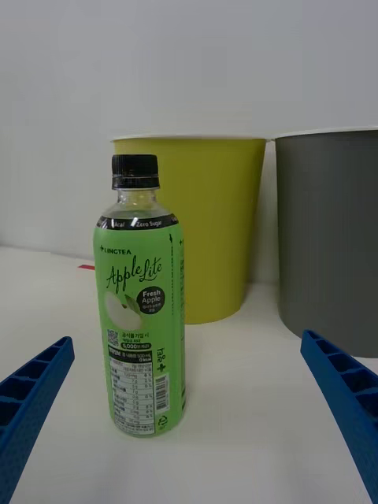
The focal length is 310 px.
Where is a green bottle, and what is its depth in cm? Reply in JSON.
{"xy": [142, 298], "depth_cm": 19.9}
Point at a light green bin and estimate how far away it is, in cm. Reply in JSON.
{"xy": [209, 220], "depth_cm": 35.0}
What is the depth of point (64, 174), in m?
0.610
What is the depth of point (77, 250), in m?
0.666
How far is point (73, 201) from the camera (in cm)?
62.5
